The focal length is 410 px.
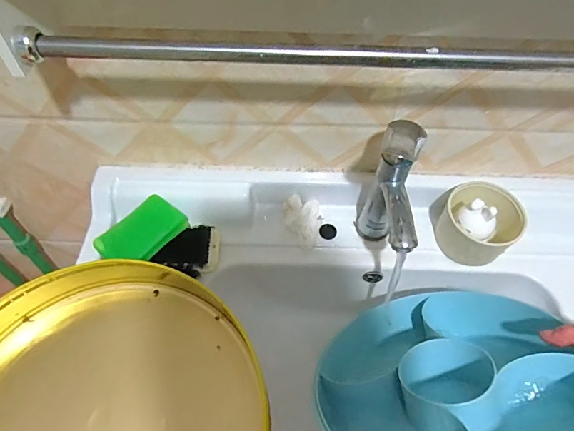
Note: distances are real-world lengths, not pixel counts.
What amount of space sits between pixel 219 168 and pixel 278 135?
102 millimetres

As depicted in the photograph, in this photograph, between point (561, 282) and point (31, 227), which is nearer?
point (561, 282)

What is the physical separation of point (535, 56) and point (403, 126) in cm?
14.2

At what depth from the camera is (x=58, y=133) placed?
54.5 centimetres

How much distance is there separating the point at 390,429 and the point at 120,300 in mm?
342

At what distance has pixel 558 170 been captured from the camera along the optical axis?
0.58 meters

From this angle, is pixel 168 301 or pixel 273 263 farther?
pixel 273 263

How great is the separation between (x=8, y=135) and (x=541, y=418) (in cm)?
70.7

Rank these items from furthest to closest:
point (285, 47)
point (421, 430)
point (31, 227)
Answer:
point (31, 227) → point (421, 430) → point (285, 47)

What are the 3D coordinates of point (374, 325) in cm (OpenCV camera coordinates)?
(11.5, 14.5, 54.1)

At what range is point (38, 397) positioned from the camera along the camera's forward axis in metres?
0.43

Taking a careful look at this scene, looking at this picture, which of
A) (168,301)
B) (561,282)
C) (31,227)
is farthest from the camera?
(31,227)

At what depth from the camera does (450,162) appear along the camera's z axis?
0.57 metres

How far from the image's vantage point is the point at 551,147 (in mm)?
539

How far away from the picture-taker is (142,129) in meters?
0.54

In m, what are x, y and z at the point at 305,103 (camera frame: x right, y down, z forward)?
(0.022, -0.135, 0.497)

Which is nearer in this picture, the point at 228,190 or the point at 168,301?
the point at 168,301

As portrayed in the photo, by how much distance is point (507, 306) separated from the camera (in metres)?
0.48

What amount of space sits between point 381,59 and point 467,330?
0.35m

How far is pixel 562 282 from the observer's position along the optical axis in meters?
0.56

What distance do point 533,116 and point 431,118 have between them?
0.12 m

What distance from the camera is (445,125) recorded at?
51.3 cm

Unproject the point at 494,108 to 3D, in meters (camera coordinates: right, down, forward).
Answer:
(0.247, -0.128, 0.488)
